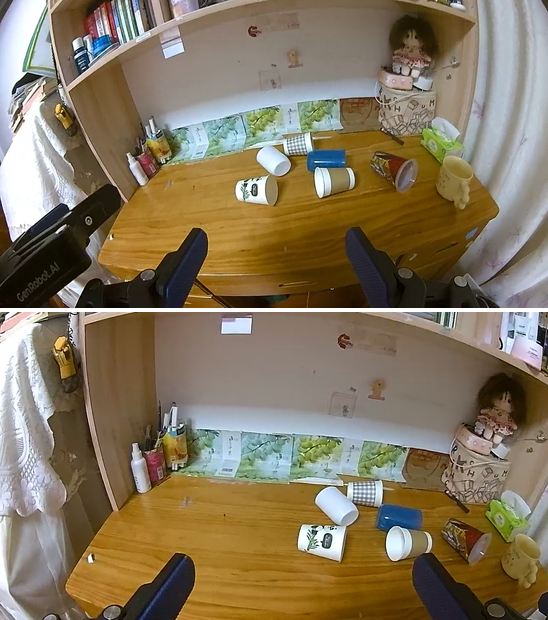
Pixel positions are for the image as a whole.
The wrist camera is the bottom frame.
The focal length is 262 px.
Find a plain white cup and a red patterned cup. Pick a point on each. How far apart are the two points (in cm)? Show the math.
Plain white cup: at (337, 505), depth ≈ 57.0 cm
Red patterned cup: at (466, 539), depth ≈ 48.5 cm
Difference in the image plane ≈ 29.8 cm
Depth difference = 57.0 − 48.5 = 8.5 cm
Total distance = √(difference in the image plane² + depth difference²) = √(29.8² + 8.5²) = 31.0 cm
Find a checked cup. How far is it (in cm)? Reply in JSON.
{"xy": [365, 493], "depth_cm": 62.1}
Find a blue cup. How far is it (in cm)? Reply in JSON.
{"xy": [399, 518], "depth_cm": 54.6}
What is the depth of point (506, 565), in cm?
46.0
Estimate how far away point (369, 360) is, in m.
0.634
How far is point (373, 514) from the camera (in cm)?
63.3
